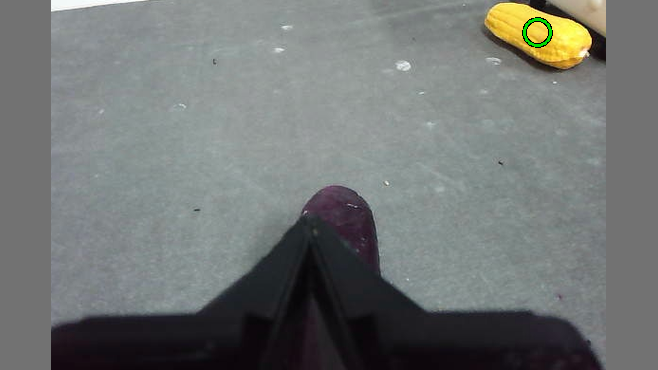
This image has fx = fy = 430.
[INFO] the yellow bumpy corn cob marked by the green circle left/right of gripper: right
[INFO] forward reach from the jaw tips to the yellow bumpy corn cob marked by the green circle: 0.32 m
